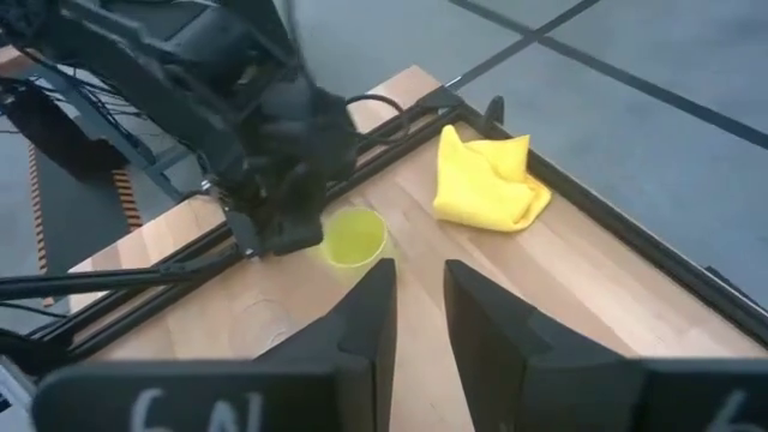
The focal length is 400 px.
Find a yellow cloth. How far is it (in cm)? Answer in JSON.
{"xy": [492, 197], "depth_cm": 55.3}
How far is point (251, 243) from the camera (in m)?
0.599
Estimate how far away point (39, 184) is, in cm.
230.1
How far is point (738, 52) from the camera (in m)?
1.766
